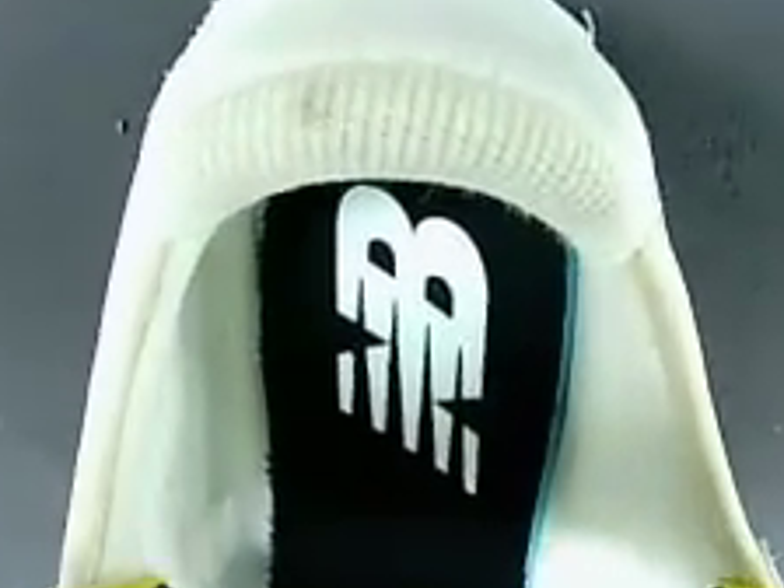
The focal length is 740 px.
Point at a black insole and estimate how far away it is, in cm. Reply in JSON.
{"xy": [414, 302], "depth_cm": 13.3}
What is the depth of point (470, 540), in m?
0.142
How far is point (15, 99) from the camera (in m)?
0.147
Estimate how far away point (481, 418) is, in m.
0.138
